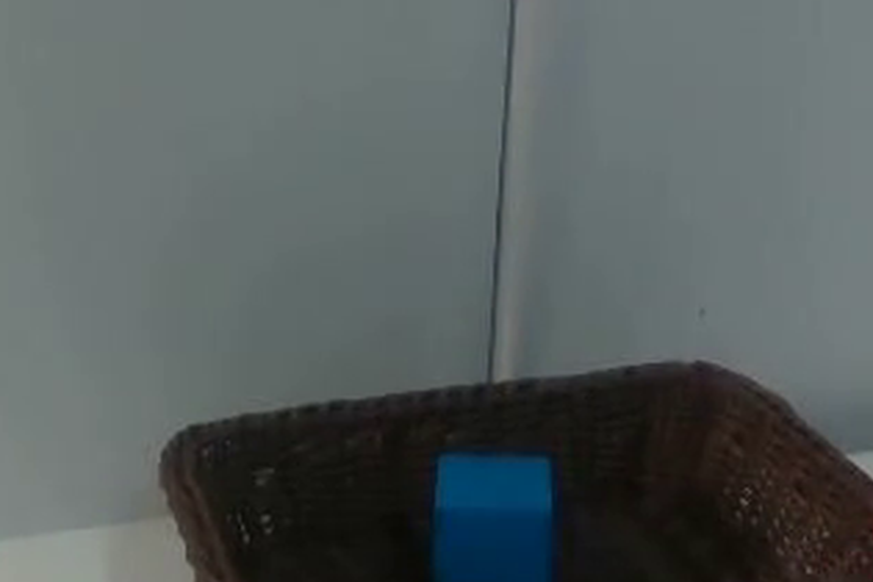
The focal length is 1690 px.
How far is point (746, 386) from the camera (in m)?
0.802
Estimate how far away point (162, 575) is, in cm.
79.2
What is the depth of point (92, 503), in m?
0.821
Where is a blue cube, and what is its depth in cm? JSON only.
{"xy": [491, 497], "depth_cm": 71.4}
